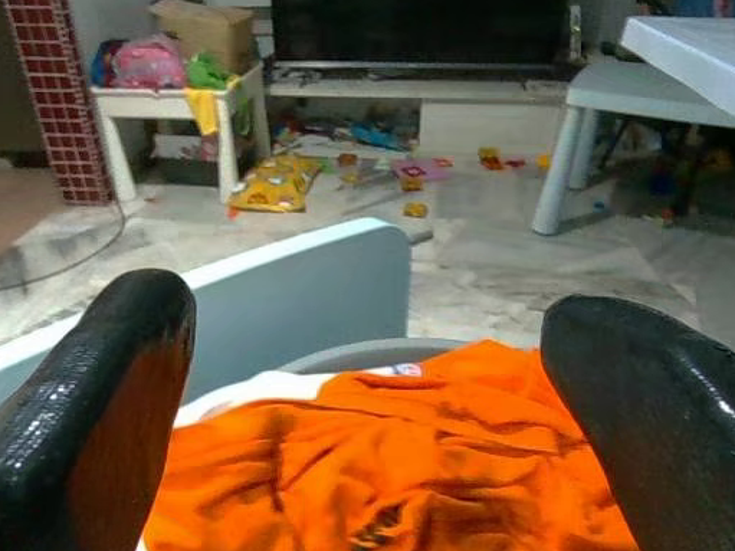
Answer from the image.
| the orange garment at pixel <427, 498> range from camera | 28 cm. |
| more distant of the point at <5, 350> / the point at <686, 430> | The point at <5, 350>. |
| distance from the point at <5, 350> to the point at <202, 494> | 21 cm. |
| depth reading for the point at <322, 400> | 32 cm. |
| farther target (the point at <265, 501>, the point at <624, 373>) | The point at <265, 501>. |
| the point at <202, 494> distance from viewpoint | 24 cm. |
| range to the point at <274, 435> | 28 cm. |
